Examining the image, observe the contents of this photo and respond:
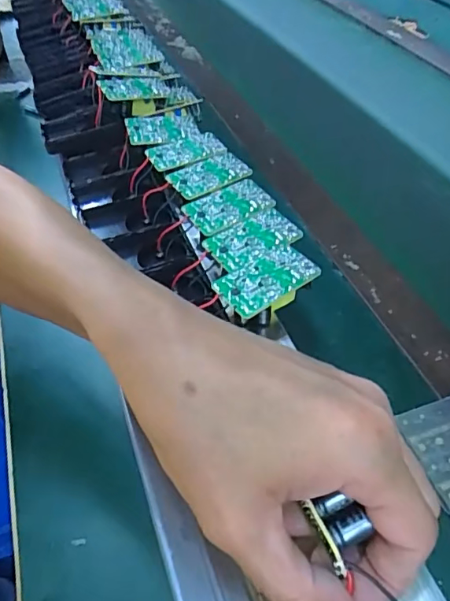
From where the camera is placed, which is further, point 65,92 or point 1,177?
point 65,92

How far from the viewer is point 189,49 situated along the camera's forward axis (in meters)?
0.822

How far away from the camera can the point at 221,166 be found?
41.5cm

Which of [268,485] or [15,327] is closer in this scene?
[268,485]

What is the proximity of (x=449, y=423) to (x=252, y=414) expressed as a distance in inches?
8.50

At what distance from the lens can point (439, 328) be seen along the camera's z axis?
0.389 meters

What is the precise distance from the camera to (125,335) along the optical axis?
19.4cm

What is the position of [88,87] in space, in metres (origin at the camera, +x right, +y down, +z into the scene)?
(-0.138, -0.215, 0.506)

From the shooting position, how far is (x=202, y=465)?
17.8cm

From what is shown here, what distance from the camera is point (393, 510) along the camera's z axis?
0.572 feet

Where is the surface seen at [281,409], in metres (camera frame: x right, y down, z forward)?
(0.019, 0.038, 0.173)

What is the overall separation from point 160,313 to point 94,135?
311 millimetres

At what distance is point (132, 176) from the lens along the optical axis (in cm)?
43.3

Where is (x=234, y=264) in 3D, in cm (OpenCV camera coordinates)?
(0.6, -2.4, 33.4)

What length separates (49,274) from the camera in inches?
8.98

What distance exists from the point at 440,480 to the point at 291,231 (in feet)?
0.614

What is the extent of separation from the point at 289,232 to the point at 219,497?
0.215m

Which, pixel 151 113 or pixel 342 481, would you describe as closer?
pixel 342 481

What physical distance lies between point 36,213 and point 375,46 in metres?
0.830

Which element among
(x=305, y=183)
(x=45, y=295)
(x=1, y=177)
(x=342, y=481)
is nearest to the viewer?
(x=342, y=481)

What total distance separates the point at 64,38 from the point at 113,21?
65mm

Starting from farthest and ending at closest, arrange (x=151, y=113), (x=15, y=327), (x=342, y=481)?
(x=151, y=113) → (x=15, y=327) → (x=342, y=481)

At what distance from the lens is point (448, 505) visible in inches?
11.73
